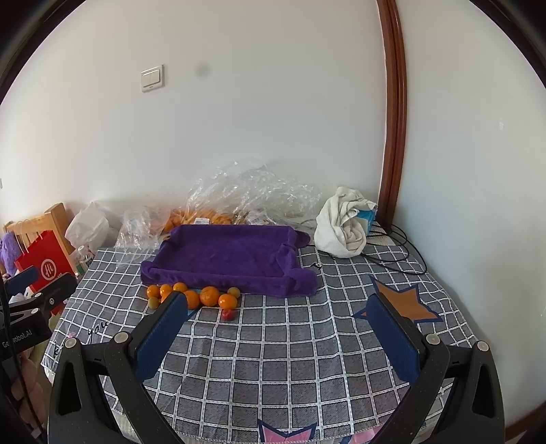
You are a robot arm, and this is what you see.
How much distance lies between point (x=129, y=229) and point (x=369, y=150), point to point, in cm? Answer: About 82.9 cm.
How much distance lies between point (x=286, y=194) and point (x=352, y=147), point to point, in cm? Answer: About 28.2 cm.
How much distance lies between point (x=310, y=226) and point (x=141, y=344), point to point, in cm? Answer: About 58.9 cm.
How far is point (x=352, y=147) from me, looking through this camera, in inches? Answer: Roughly 24.9 in from the viewpoint.
